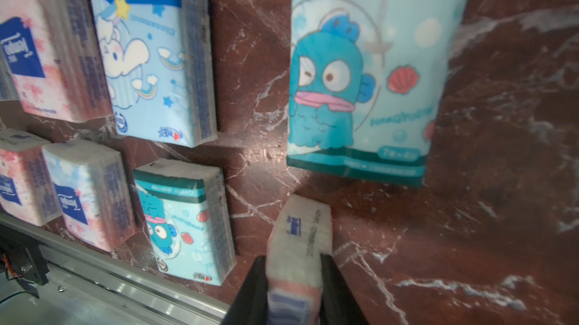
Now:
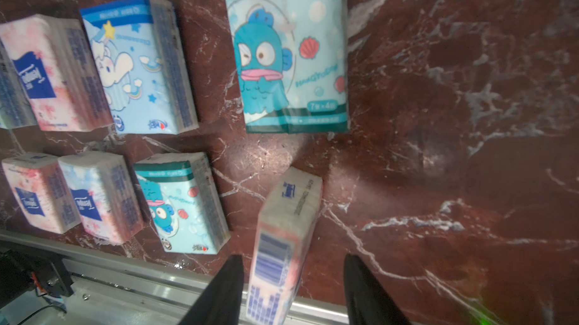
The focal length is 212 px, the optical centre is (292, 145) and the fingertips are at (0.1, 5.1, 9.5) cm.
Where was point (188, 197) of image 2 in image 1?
[197, 222]
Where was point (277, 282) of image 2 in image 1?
out of view
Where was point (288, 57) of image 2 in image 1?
[369, 86]
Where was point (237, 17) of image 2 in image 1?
[306, 20]
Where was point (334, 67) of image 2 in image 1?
[429, 109]
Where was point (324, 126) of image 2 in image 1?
[394, 177]
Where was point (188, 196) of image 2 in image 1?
[197, 220]
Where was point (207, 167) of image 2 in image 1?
[221, 185]
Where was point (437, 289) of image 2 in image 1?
out of view
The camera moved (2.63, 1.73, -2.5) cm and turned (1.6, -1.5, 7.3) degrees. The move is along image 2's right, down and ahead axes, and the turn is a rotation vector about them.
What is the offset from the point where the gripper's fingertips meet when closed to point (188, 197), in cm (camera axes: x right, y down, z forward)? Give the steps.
In image 1: (197, 222)
Lens distortion: small
Without the rotation = (197, 222) rotated by (-1.6, 1.5, -7.3) degrees = (213, 239)
Shift in y = 239 − 197 = 42 px
Pixels from centre = 239 − 145 = 94 px
Depth = (focal length × move down − pixels from centre × move ahead) / shift = (212 × 1.73 − 94 × (-2.5)) / 42 = (366.76 − (-235)) / 42 = 601.76 / 42 = 14.3 cm
Right of the camera ≈ -7.0 cm
Down from the camera ≈ 3.3 cm
Offset = (right, down, depth) − fingertips = (-7.0, 3.3, 14.3) − (0.1, 5.1, 9.5) = (-7.1, -1.8, 4.8) cm
Would the fingertips close on that exact spot? no
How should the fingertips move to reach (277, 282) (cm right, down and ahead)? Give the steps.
In image 1: out of view, so can't triangulate
Depth ≈ 11.1 cm
Right of the camera ≈ -0.8 cm
Down from the camera ≈ 6.7 cm
Offset = (right, down, depth) − fingertips = (-0.8, 6.7, 11.1) − (0.1, 5.1, 9.5) = (-0.9, 1.6, 1.6) cm
Would the fingertips close on that exact spot? no
